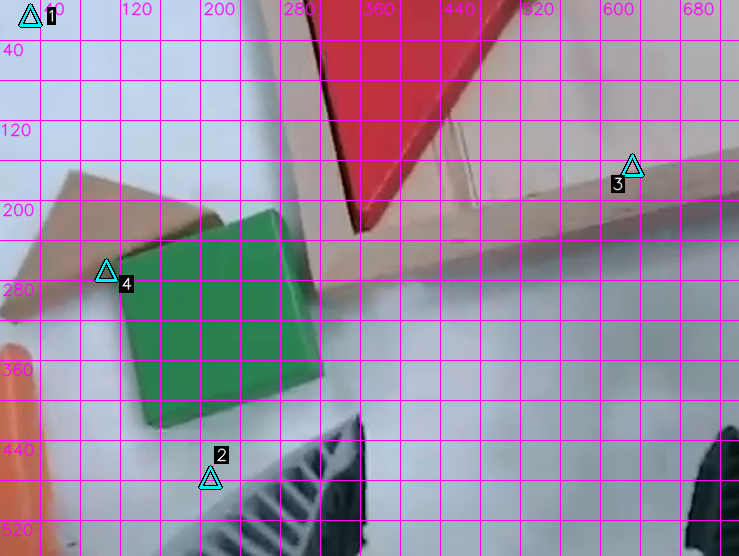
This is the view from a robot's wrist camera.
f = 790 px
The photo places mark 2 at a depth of fifteen centimetres.
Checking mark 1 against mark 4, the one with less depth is mark 4.
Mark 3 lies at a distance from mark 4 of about eleven centimetres.
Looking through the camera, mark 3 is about sixteen centimetres away.
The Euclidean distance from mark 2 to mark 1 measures twelve centimetres.
